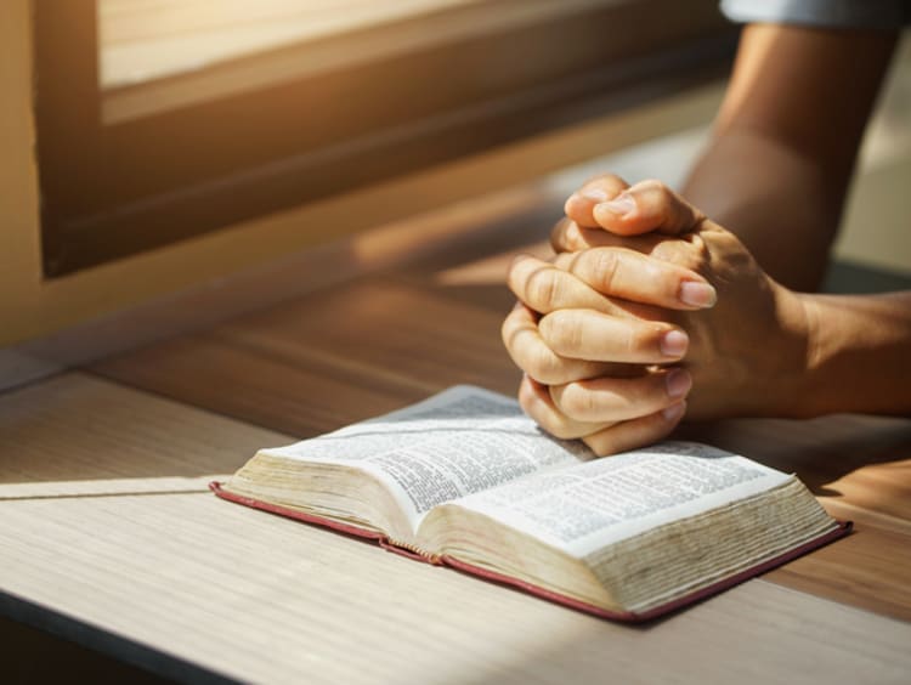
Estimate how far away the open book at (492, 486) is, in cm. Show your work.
Endpoints: (213, 482), (850, 530)
Actual size ≈ 21.1 cm
Apparent size = √((850 − 213)² + (530 − 482)²) = 639 px
Focal length ≈ 2320 px
Distance from the camera = focal length × actual size ÷ apparent size = 2320 × 21.1 ÷ 639 = 76.6 cm
